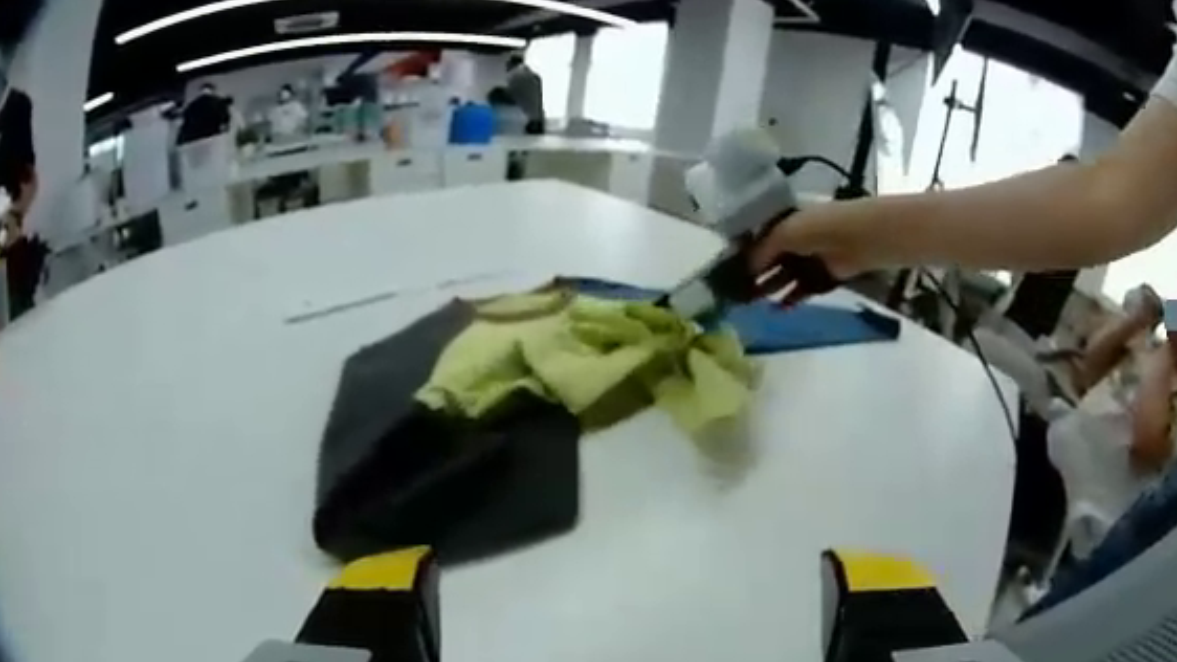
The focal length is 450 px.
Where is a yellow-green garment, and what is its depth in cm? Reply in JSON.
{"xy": [602, 357], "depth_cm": 31.9}
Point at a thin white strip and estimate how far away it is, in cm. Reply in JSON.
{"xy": [365, 36], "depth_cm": 372.8}
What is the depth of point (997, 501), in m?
0.262
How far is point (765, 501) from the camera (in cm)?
25.5
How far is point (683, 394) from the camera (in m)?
0.328
